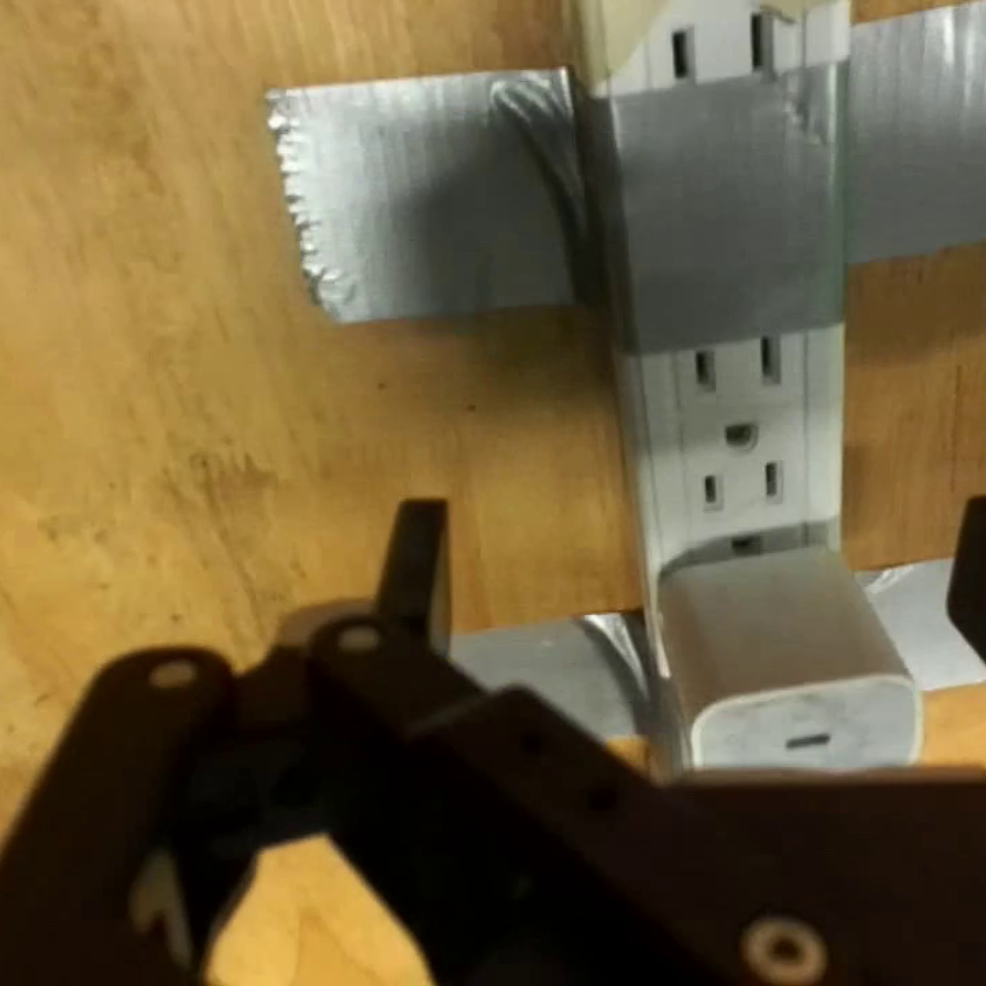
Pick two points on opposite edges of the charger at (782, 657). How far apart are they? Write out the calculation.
Actual size ≈ 4.6 cm
Opposite edges: (665, 661), (899, 654)
Size in the image = sqrt((899 - 665)^2 + (661 - 654)^2) = 234 px
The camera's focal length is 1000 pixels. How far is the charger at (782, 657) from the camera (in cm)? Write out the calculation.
Distance = focal length * actual size / size in the image = 1000 * 4.6 / 234 = 19.7 cm
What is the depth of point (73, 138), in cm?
19.7
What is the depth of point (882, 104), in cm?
20.0
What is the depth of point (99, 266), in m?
0.211
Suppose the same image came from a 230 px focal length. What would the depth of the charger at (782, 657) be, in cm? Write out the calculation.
Distance = focal length * actual size / size in the image = 230 * 4.6 / 234 = 4.5 cm
